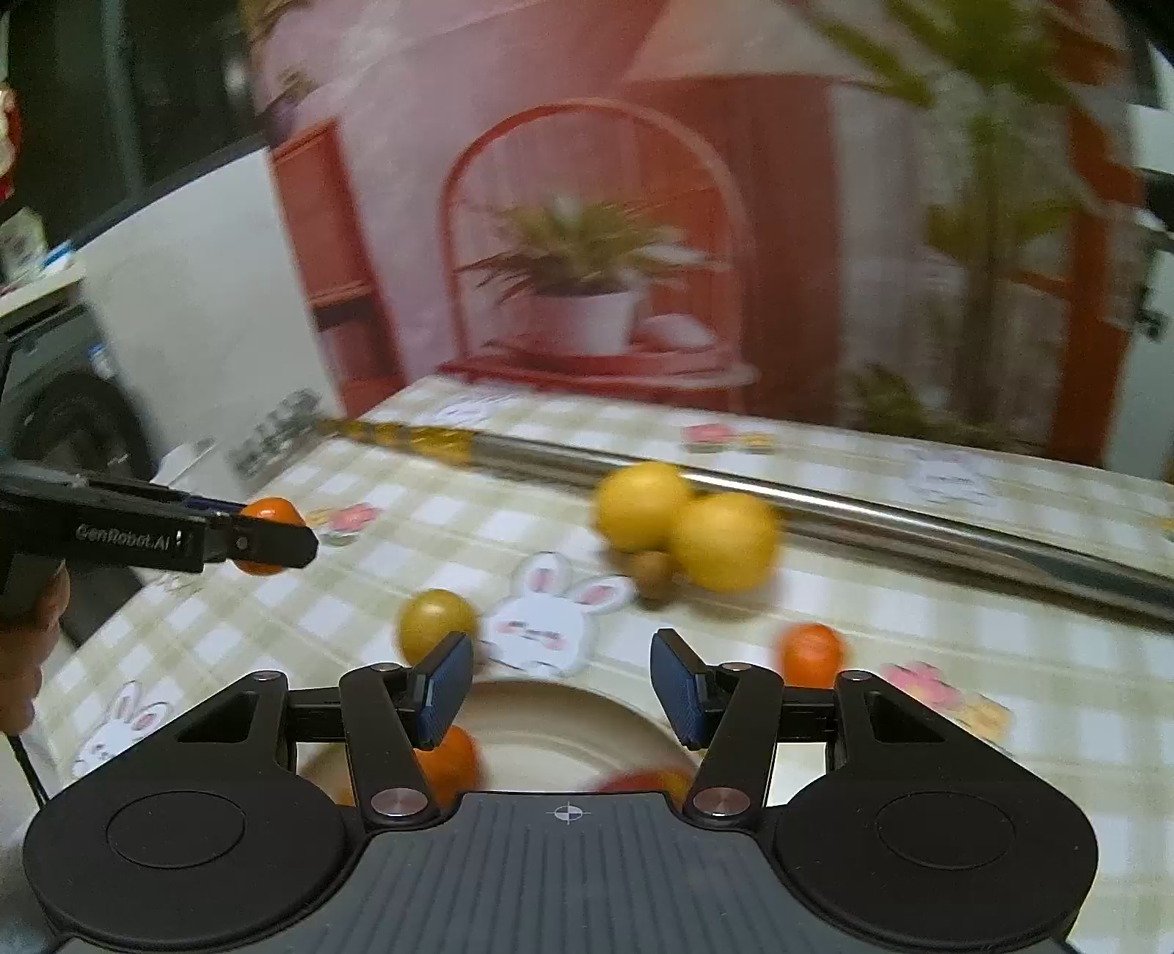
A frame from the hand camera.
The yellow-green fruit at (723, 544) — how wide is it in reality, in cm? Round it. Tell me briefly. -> For the yellow-green fruit at (723, 544), the width is 6 cm.
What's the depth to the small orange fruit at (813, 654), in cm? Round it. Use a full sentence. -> Seen from the camera, the small orange fruit at (813, 654) lies at a depth of 22 cm.
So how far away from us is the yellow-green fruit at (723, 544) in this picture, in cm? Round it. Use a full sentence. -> The yellow-green fruit at (723, 544) appears at a camera distance of 27 cm.
